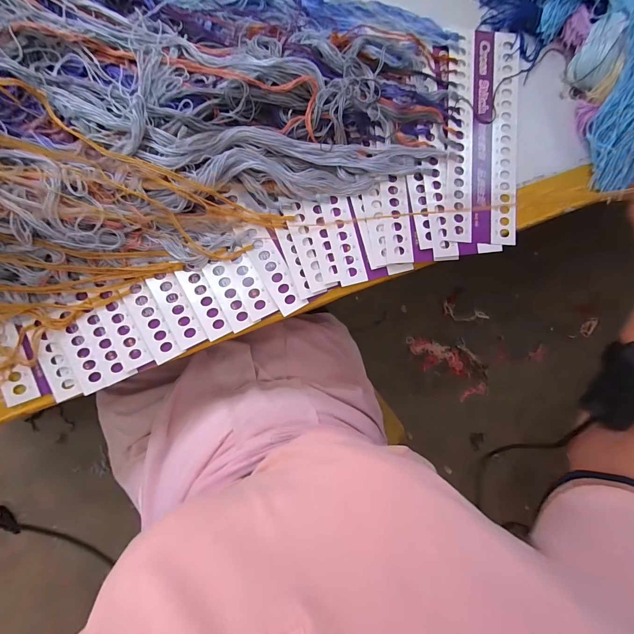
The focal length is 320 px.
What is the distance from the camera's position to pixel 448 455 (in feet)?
3.749

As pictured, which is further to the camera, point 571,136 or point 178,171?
point 571,136

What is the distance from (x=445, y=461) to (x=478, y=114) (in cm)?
111.7

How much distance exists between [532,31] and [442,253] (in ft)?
0.908

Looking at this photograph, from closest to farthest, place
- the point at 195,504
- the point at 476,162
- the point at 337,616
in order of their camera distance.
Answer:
the point at 337,616
the point at 195,504
the point at 476,162

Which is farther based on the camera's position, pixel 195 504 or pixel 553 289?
pixel 553 289

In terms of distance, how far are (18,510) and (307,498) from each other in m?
1.233

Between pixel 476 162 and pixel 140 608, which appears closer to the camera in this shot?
pixel 140 608

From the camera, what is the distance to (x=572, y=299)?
1.050m

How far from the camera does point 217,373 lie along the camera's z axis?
414 millimetres

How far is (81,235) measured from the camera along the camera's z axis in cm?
29.4

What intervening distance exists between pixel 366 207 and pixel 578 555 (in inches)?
12.84

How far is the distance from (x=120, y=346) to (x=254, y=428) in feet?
0.526

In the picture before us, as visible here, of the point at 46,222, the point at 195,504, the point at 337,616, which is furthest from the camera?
the point at 46,222

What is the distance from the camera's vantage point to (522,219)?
0.368m

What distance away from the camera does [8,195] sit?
0.270m

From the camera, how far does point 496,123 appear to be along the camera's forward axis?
366mm

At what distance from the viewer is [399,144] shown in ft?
1.133

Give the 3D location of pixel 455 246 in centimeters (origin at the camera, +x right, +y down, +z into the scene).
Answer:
(15.5, -7.9, 35.7)

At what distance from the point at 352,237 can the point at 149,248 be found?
0.208 m

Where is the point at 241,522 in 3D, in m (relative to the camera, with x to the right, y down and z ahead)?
(-0.047, 0.127, 0.197)

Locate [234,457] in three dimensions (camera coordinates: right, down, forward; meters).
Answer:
(-0.082, 0.140, 0.316)

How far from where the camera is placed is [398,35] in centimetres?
35.0
